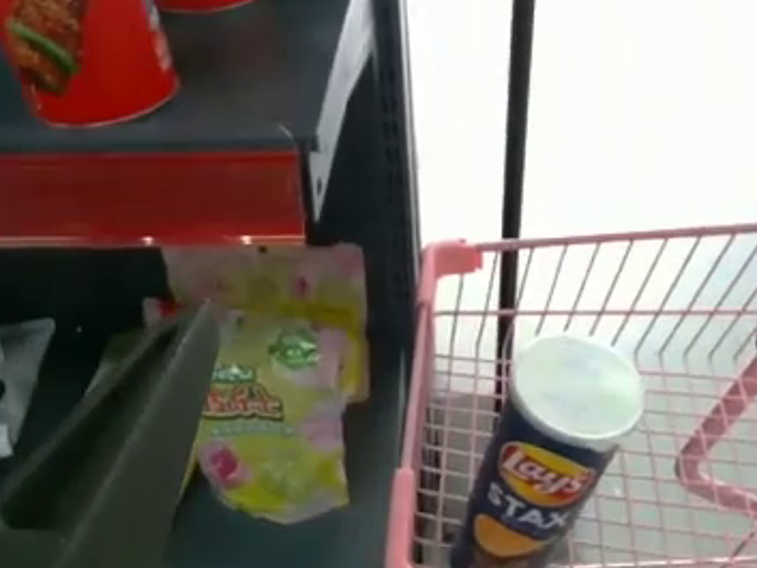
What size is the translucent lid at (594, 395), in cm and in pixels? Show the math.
True size ~ 6.6 cm
Edges: (511, 374), (642, 407)
Size in the image = sqrt((642 - 511)**2 + (407 - 374)**2) = 135 px
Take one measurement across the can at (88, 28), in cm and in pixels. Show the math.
True size ~ 6.1 cm
Edges: (7, 54), (154, 8)
Size in the image = sqrt((154 - 7)**2 + (54 - 8)**2) = 154 px
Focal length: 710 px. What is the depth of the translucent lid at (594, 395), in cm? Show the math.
Distance = focal length * true size / size in the image = 710 * 6.6 / 135 = 34.7 cm
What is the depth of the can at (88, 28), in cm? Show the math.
Distance = focal length * true size / size in the image = 710 * 6.1 / 154 = 28.1 cm
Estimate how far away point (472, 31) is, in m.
2.294
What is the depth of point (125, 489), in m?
0.086
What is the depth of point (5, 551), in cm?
7.2
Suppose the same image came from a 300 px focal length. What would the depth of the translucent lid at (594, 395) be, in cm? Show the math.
Distance = focal length * true size / size in the image = 300 * 6.6 / 135 = 14.7 cm
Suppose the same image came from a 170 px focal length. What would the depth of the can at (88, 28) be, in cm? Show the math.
Distance = focal length * true size / size in the image = 170 * 6.1 / 154 = 6.7 cm
